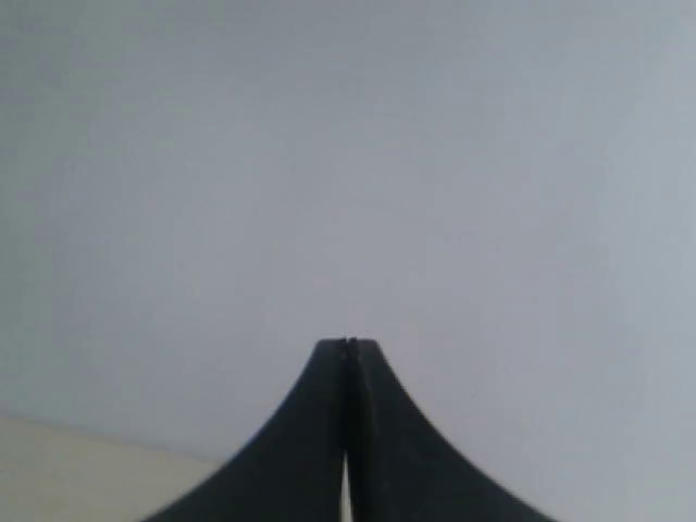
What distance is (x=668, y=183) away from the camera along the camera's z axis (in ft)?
1.83

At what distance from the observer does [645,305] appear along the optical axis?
1.919ft

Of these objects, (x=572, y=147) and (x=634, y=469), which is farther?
(x=634, y=469)

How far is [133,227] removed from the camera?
1.936ft

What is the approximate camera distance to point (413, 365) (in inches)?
24.78

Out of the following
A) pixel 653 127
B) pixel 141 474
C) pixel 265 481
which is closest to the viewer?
pixel 265 481

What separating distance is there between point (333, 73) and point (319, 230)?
0.545 ft

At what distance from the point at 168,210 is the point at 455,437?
426mm

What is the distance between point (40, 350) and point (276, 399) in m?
0.27

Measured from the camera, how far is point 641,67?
0.53m

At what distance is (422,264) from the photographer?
23.49 inches

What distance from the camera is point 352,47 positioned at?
1.779 feet

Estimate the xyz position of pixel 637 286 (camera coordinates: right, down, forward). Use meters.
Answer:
(0.313, 0.053, 0.580)

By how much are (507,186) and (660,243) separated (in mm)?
172

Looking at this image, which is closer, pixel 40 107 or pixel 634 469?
pixel 40 107

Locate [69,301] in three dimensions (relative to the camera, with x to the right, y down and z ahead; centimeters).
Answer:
(-30.8, 7.2, 60.2)

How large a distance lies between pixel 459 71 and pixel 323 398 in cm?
50.5

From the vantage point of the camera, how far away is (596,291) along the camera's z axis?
58.6cm

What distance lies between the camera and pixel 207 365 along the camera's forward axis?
0.63 m

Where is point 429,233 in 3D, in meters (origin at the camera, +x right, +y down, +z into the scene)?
(0.091, -0.004, 0.586)

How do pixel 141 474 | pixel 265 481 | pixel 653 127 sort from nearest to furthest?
pixel 265 481 → pixel 653 127 → pixel 141 474

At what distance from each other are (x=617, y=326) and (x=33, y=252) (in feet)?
2.11
